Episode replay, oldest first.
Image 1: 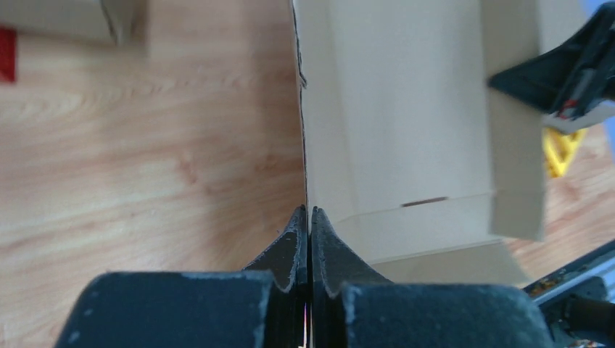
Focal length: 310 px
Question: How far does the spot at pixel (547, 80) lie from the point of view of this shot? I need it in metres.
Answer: 0.315 m

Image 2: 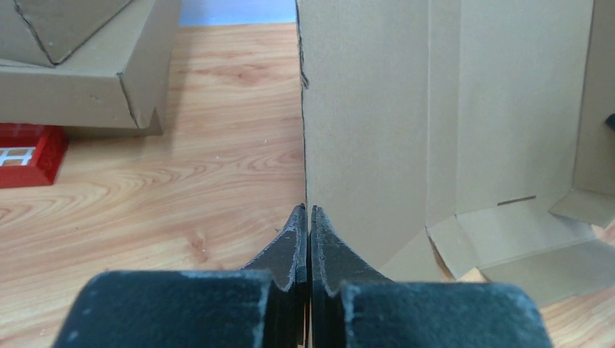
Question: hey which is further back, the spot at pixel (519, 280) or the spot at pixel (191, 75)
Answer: The spot at pixel (191, 75)

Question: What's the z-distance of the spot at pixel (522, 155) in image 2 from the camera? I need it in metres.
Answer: 0.359 m

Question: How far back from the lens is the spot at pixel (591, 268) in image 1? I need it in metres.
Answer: 0.553 m

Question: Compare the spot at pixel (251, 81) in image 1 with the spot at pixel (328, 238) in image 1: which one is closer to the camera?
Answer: The spot at pixel (328, 238) in image 1

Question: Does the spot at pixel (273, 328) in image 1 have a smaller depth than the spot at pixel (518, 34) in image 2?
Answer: Yes

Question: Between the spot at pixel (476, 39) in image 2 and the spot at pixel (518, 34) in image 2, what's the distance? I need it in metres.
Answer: 0.050 m

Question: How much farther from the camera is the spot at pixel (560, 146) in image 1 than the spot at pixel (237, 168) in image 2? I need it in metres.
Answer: 0.182 m

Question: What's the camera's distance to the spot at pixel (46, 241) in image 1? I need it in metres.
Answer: 0.285 m

